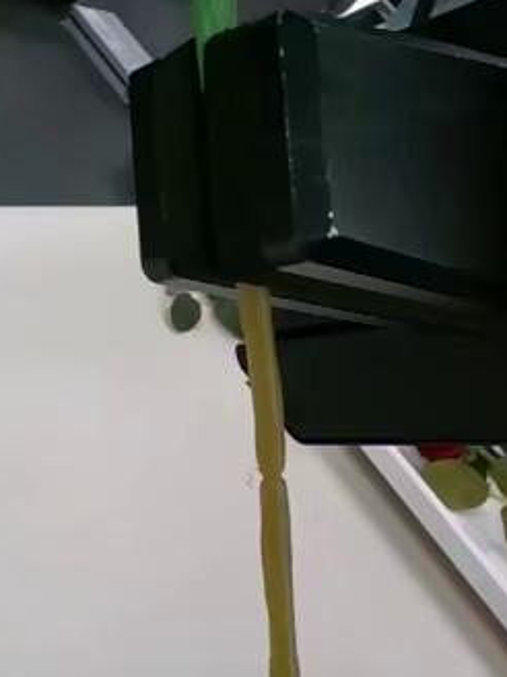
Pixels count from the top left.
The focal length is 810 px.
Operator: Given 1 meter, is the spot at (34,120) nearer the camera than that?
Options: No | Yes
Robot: No
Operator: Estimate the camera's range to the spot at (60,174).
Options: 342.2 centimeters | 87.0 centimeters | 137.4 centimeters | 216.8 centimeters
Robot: 216.8 centimeters
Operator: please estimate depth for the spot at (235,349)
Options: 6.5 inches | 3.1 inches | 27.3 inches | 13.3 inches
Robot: 27.3 inches
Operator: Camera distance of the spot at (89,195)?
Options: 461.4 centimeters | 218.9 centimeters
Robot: 218.9 centimeters
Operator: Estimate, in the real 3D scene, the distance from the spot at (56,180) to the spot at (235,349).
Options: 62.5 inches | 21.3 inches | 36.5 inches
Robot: 62.5 inches
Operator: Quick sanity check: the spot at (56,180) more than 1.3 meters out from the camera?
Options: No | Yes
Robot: Yes
